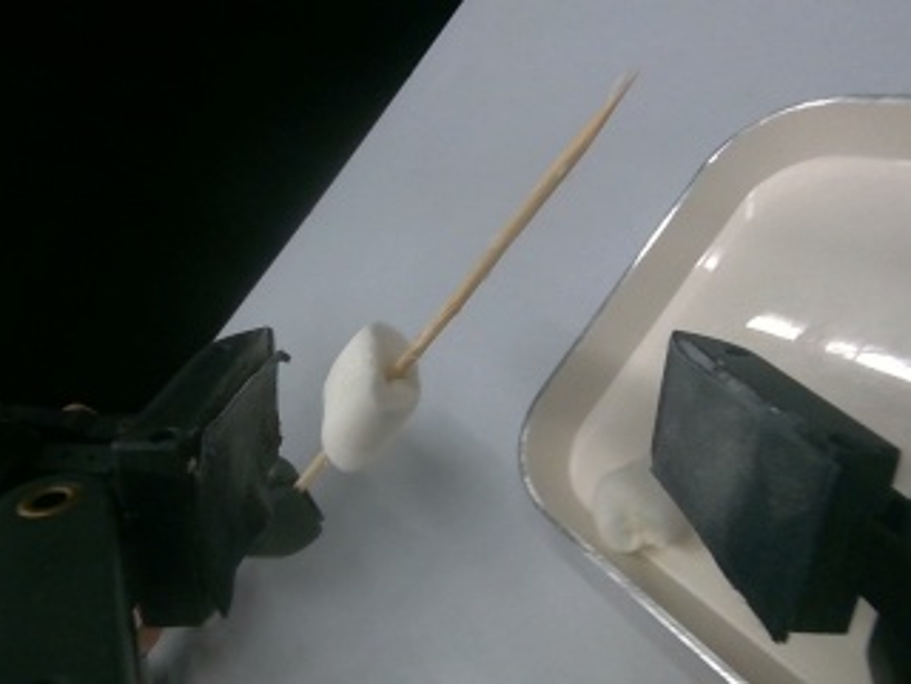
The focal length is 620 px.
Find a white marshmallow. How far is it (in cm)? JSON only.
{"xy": [636, 511], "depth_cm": 17.1}
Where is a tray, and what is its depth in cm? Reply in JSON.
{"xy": [824, 257], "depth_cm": 17.8}
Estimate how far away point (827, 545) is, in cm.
7.2
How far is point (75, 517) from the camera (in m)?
0.061
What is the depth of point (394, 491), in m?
0.256
